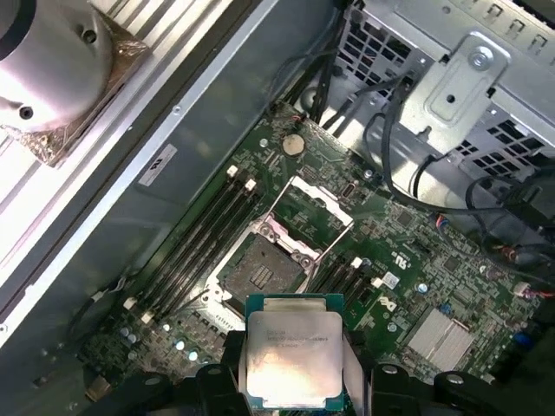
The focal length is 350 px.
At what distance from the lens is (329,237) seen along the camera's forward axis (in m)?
0.315

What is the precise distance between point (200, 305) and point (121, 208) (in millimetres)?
138

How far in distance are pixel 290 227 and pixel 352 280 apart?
0.072 m

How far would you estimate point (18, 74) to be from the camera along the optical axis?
0.903 feet

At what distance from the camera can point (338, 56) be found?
0.322 m

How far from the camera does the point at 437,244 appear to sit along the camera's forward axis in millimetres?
312

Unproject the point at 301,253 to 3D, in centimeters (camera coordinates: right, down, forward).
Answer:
(2.3, 3.7, 30.6)

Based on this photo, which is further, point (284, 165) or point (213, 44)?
point (284, 165)

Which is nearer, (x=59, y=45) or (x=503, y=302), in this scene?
(x=59, y=45)

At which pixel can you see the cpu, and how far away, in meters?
(290,359), 0.154 meters

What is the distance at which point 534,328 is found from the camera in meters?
0.296

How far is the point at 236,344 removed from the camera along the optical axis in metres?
0.140

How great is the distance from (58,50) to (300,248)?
10.50 inches

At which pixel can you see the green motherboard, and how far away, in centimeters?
(434, 287), 31.0 centimeters

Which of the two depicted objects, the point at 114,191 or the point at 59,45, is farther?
the point at 59,45

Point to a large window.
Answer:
(314, 207)

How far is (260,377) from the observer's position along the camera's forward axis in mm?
154

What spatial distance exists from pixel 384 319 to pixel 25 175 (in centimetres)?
38.1

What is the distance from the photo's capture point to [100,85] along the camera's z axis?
33.6 cm

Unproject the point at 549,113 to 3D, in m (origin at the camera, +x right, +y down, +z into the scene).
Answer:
(0.191, -0.069, 0.238)
